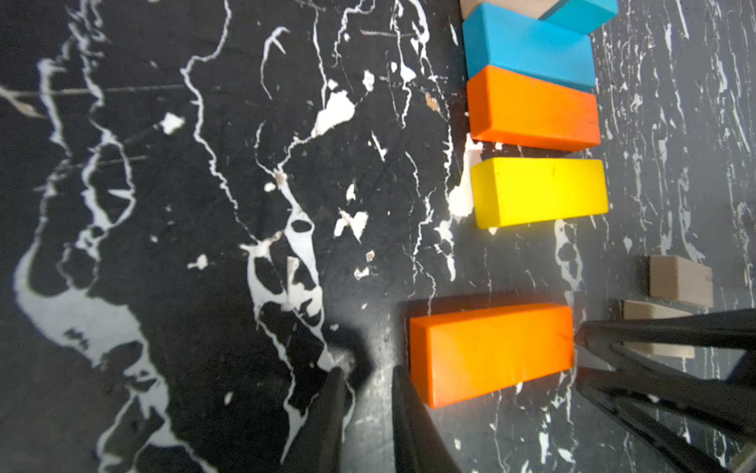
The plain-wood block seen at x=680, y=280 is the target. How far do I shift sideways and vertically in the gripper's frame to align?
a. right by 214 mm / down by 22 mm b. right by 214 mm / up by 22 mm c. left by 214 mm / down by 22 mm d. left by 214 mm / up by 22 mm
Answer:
a.
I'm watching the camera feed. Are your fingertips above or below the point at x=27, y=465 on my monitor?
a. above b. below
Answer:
a.
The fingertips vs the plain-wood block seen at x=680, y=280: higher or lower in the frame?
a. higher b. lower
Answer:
b.
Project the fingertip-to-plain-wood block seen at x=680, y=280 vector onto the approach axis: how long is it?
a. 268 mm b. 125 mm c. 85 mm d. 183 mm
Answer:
c.
